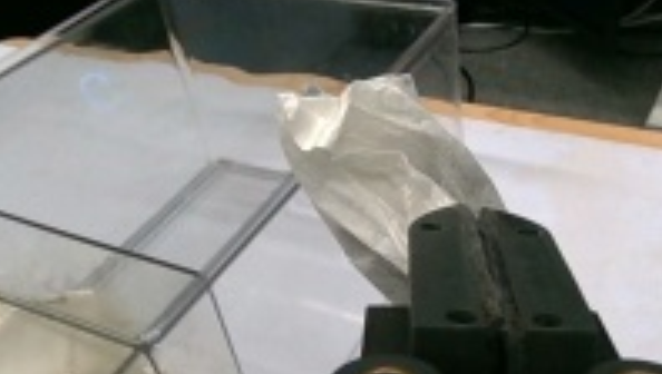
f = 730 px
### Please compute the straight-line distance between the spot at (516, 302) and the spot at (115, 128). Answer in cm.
About 30 cm.

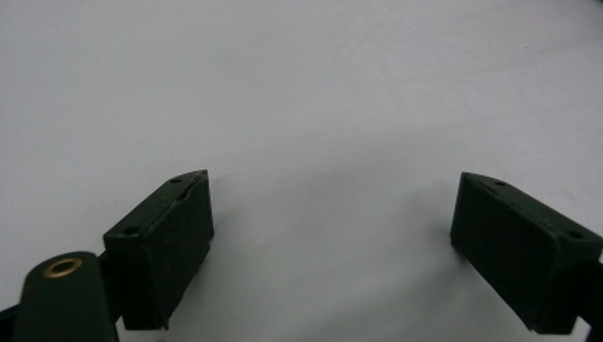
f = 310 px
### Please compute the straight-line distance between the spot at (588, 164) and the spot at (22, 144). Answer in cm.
About 23 cm.

